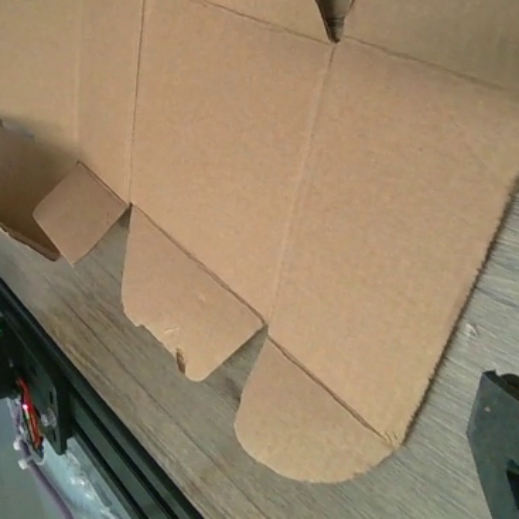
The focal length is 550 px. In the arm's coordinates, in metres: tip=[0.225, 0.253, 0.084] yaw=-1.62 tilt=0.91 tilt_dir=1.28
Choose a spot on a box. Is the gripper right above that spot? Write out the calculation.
Box: at (314, 183)
Spot straight below the gripper: (459, 300)
Offset right in the image ≈ -0.050 m
Offset up in the image ≈ 0.023 m
Image right, in the arm's axes = (cos(yaw), sin(yaw)) = (cos(-1.62), sin(-1.62)) = (-0.049, -0.999)
Image up, in the arm's axes = (-sin(yaw), cos(yaw)) = (0.999, -0.049)
Move = offset right * image right + offset up * image up = -0.050 * (-0.049, -0.999) + 0.023 * (0.999, -0.049) = (0.025, 0.049) m
Target = tip + move = (0.225, 0.253) + (0.025, 0.049) = (0.250, 0.302) m
Length of the move = sqrt(0.025^2 + 0.049^2) = 0.055 m
Lined up (within 0.02 m)? 0.055 >= 0.02, so no
